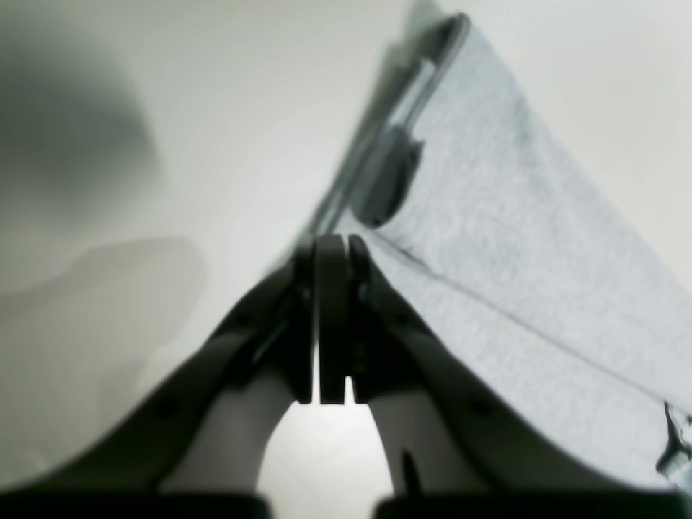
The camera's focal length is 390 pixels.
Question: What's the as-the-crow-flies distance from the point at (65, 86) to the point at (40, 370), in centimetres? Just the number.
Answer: 10.9

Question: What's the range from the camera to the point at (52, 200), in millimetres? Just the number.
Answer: 142

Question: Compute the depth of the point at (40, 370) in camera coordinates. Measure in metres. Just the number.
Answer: 0.144

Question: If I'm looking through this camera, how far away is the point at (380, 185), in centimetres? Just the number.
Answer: 20.1

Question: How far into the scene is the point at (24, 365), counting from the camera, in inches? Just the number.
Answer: 5.6

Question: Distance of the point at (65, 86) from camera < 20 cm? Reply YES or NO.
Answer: YES

